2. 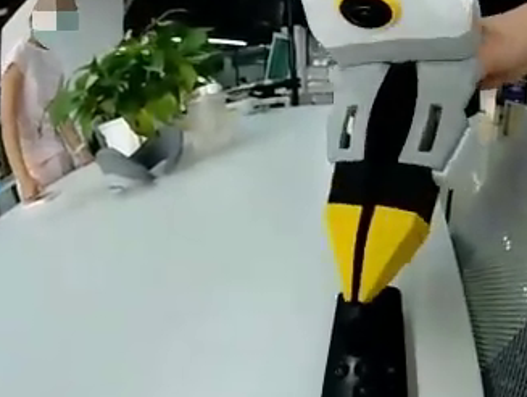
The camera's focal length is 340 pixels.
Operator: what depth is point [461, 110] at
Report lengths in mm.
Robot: 139 mm
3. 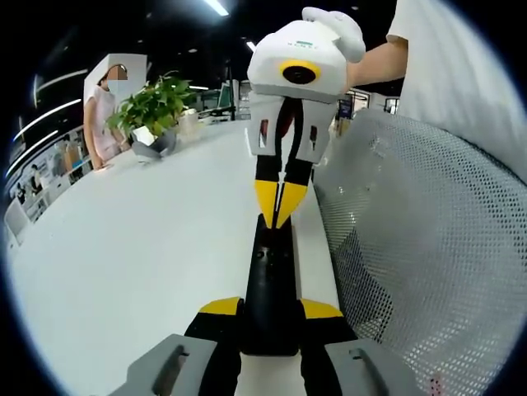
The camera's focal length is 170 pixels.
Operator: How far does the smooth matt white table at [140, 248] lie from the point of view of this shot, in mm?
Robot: 168 mm
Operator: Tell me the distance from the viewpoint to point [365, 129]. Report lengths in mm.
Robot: 202 mm
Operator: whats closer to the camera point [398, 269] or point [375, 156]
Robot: point [398, 269]
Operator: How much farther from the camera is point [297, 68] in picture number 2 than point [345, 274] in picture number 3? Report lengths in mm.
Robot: 1566 mm
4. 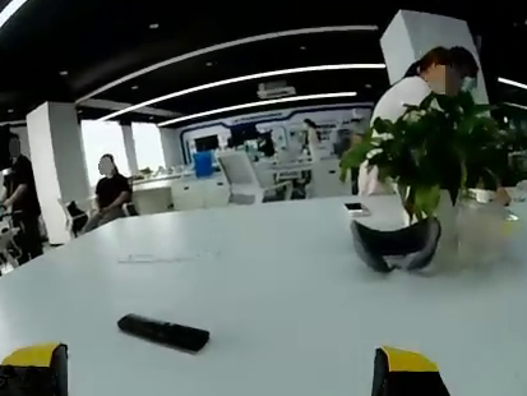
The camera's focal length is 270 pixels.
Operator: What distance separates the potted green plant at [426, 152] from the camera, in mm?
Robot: 398 mm
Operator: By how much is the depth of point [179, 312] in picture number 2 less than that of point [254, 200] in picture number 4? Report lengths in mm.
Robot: 1961 mm
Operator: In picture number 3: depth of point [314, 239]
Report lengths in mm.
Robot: 189 mm
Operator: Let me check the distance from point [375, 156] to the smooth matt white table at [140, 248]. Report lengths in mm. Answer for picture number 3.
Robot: 308 mm
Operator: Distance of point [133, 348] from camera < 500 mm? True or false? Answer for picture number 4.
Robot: true
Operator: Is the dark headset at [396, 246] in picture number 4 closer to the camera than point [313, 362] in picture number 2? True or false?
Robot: false
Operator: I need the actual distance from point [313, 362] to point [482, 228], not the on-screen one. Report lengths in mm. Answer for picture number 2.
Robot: 167 mm
